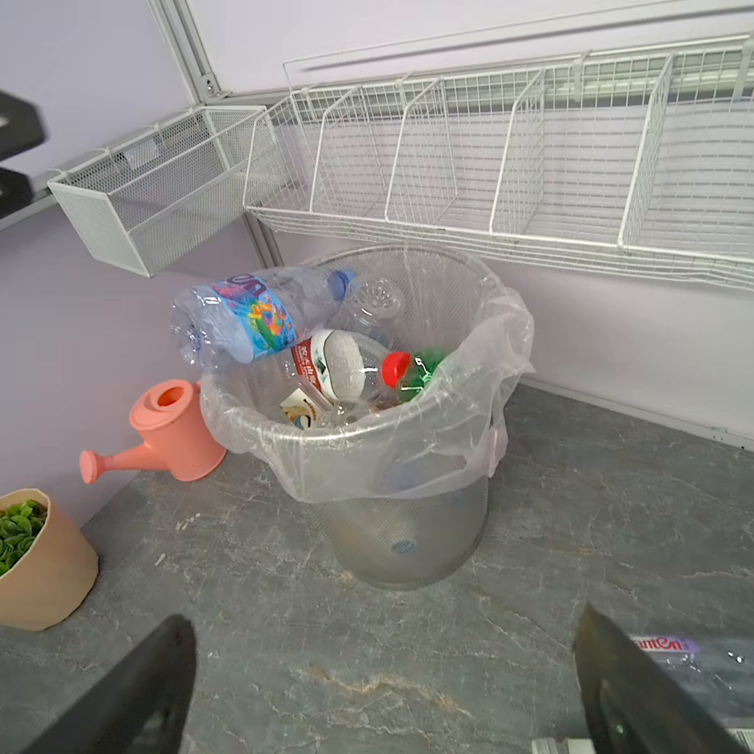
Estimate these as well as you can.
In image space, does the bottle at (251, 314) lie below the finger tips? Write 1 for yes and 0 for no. 0
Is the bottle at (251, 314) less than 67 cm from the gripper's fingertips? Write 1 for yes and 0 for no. 1
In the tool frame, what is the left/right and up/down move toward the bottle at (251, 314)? left 11.1 cm, then down 3.7 cm
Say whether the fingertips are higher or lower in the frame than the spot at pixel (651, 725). higher
